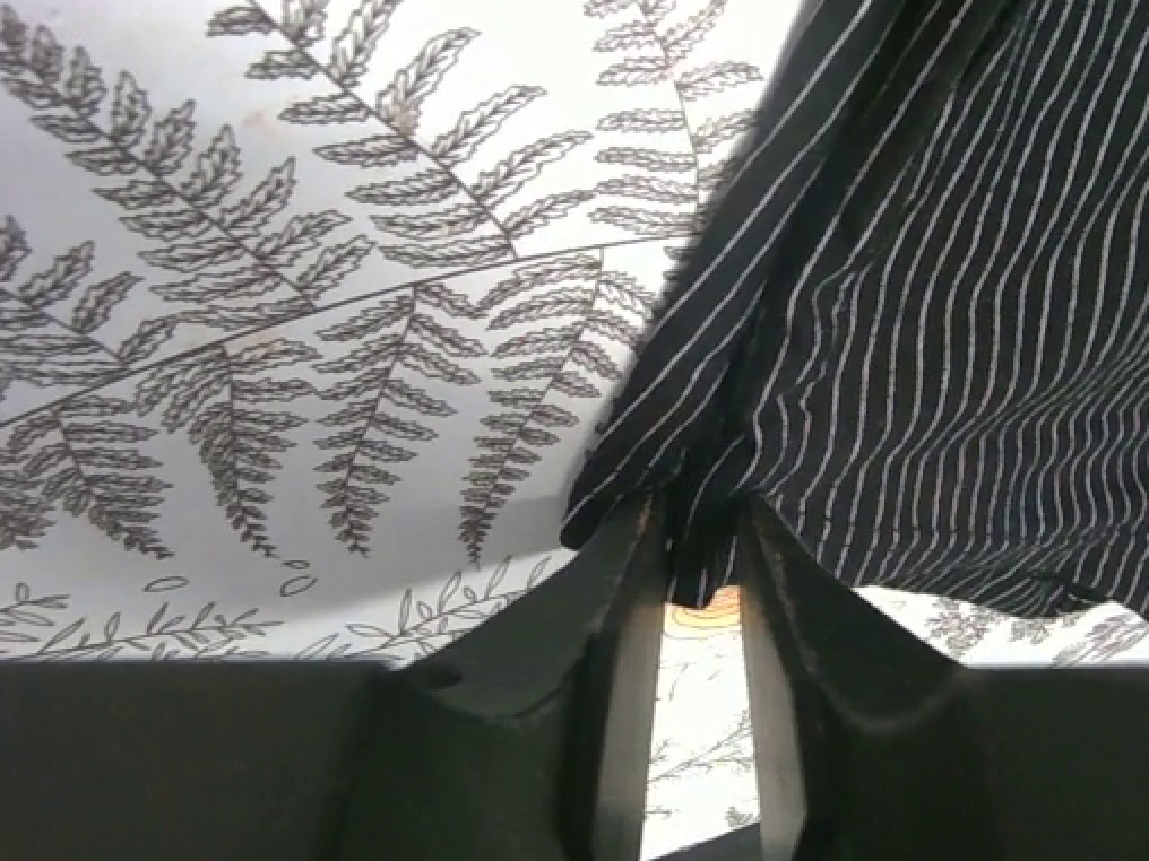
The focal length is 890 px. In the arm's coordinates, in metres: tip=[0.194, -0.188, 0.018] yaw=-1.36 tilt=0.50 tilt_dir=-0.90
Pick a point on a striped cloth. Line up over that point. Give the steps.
Striped cloth: pixel (1093, 184)
Spot straight below the gripper: (695, 509)
Error right in the picture ~ 0.071 m
Error up in the picture ~ 0.046 m
Picture right, in the arm's axes = (cos(yaw), sin(yaw)) = (cos(-1.36), sin(-1.36)) = (0.209, -0.978)
Picture up, in the arm's axes = (-sin(yaw), cos(yaw)) = (0.978, 0.209)
Move = error right * picture right + error up * picture up = 0.071 * (0.209, -0.978) + 0.046 * (0.978, 0.209) = (0.060, -0.060) m
New position = tip + move = (0.194, -0.188) + (0.060, -0.060) = (0.254, -0.248) m
Distance to move = sqrt(0.060**2 + (-0.060)**2) = 0.085 m
Lined up before the move (within 0.02 m)? 0.085 >= 0.02, so no
